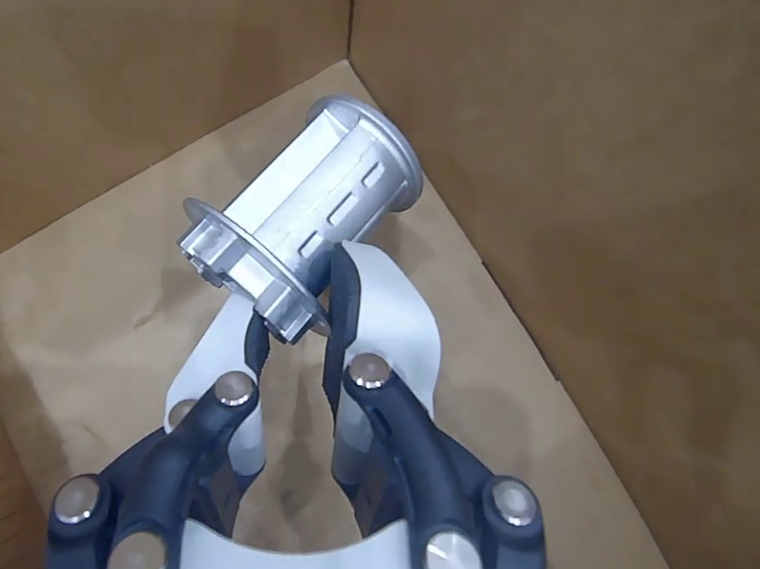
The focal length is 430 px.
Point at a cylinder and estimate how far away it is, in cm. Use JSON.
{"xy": [352, 166], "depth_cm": 12.2}
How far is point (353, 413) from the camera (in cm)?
8.5
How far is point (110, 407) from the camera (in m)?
0.177
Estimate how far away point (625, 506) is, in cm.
16.2
